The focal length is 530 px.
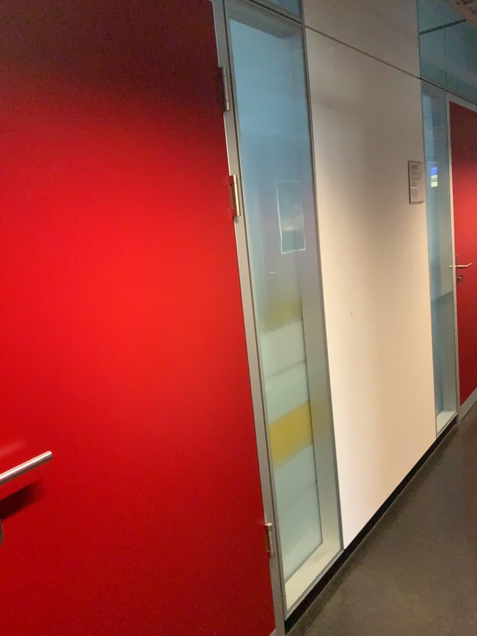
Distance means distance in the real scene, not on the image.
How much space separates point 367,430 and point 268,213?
111cm

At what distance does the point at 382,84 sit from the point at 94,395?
2076 millimetres

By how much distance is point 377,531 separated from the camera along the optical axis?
2451mm

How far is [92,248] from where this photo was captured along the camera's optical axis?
120 centimetres

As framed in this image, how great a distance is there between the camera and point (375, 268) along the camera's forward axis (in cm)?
247

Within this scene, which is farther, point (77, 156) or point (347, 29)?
point (347, 29)

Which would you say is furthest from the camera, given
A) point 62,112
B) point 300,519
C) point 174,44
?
point 300,519

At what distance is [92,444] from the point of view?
121cm

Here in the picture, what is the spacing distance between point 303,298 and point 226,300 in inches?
20.8

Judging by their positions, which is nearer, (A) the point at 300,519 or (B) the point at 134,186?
(B) the point at 134,186

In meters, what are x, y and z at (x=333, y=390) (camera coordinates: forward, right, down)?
(2.17, 0.39, 0.32)

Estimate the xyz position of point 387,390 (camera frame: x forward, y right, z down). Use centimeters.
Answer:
(261, 74, 39)

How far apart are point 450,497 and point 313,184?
1.76m

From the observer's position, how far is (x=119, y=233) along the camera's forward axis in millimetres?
1259

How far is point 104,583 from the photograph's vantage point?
4.06 feet

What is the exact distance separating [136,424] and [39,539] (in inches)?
13.0

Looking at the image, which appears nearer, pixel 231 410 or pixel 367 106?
pixel 231 410

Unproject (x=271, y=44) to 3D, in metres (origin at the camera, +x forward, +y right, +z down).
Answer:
(1.90, 0.12, -0.96)

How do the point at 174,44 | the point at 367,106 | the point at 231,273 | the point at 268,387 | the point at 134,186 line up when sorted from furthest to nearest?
the point at 367,106 → the point at 268,387 → the point at 231,273 → the point at 174,44 → the point at 134,186

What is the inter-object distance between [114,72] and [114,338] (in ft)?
2.04

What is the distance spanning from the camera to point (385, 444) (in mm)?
2594

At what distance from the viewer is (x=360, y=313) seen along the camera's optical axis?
2342mm

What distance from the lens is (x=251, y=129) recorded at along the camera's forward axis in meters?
1.85
